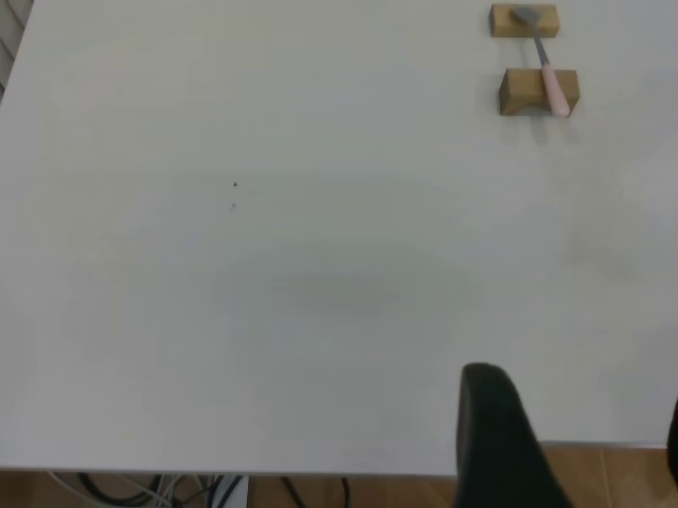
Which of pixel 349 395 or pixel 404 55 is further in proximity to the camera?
pixel 404 55

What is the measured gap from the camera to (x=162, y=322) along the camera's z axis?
489 mm

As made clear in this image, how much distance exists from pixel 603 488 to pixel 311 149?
3.644 feet

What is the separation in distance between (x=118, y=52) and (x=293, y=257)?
0.27m

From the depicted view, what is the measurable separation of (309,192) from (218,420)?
197 millimetres

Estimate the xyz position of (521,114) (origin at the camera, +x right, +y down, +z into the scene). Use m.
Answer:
(0.155, -0.130, 0.575)

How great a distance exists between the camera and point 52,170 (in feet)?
1.78

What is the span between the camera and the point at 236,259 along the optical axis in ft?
1.68

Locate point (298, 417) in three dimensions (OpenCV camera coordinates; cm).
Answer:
(-3.4, 11.1, 46.1)

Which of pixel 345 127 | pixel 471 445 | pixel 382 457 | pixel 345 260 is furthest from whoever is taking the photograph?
pixel 345 127

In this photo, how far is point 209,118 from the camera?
56.8 centimetres

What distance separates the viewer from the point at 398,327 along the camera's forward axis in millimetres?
490

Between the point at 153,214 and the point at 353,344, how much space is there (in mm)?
195

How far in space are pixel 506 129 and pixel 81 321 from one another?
1.254 ft

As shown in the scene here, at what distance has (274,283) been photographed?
50.4cm

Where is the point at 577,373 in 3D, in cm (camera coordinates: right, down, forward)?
(16.9, 8.2, 47.8)

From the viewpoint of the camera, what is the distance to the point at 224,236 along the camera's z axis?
0.52 m

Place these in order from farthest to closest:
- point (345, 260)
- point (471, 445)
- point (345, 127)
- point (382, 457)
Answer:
point (345, 127), point (345, 260), point (382, 457), point (471, 445)

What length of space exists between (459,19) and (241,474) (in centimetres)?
45.2

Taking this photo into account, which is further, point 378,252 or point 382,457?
point 378,252

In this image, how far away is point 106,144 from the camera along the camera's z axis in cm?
55.5

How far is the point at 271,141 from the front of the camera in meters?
0.56
